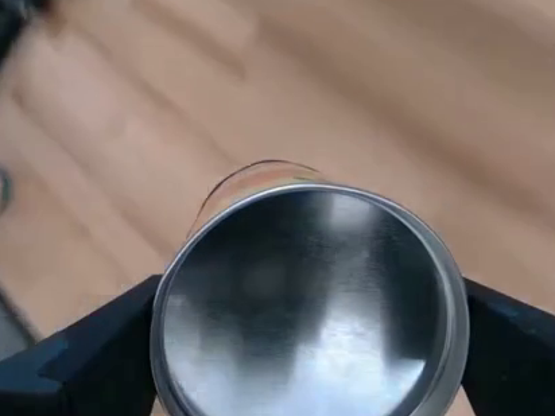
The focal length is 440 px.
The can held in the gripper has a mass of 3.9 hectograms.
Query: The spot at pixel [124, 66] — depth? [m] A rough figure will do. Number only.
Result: 0.53
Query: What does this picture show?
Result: A metal can with a shiny silver end is held between two dark gripper fingers above a light wooden surface.
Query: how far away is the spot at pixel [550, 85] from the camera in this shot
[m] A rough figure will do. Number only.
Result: 0.38
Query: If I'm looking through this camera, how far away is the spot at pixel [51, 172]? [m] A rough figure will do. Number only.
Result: 0.56
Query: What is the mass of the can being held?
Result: 3.9 hectograms
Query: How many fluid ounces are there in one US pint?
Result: 16 fluid ounces
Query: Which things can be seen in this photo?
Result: A metal can, dark gripper fingers, a wooden surface
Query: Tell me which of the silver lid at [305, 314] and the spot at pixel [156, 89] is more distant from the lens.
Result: spot at pixel [156, 89]
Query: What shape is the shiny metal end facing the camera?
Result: Round
